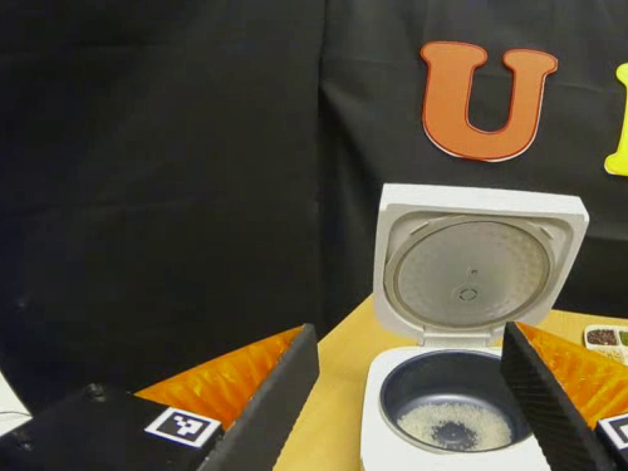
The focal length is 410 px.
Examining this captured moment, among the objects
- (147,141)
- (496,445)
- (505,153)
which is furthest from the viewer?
(505,153)

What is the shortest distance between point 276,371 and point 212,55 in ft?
2.41

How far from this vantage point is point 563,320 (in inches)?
26.69

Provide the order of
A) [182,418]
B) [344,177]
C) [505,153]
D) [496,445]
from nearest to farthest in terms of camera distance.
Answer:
[182,418], [496,445], [505,153], [344,177]

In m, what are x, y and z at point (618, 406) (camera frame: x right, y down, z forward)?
(0.072, 0.058, 0.075)

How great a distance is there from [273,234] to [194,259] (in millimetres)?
207

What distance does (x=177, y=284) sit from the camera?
0.82 metres

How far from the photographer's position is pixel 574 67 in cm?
62.9

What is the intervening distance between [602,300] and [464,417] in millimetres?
574

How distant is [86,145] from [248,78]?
1.197 feet

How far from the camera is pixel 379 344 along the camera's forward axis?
2.231ft

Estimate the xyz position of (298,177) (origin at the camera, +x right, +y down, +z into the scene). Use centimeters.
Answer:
(-3.8, -15.1, 93.5)

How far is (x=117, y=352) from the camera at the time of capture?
763mm

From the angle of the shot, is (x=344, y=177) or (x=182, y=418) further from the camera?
(x=344, y=177)

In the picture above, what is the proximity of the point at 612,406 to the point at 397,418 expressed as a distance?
44.0cm

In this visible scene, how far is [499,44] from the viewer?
69.2 cm

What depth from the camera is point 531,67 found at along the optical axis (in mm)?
675

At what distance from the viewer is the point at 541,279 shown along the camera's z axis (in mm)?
405

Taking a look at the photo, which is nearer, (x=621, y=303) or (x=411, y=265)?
(x=411, y=265)

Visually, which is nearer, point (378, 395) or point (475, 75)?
point (378, 395)

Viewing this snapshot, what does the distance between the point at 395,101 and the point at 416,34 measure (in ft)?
0.61

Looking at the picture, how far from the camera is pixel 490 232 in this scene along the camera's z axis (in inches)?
14.74

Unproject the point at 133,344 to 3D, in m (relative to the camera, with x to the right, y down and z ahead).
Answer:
(-0.401, 0.282, 0.788)
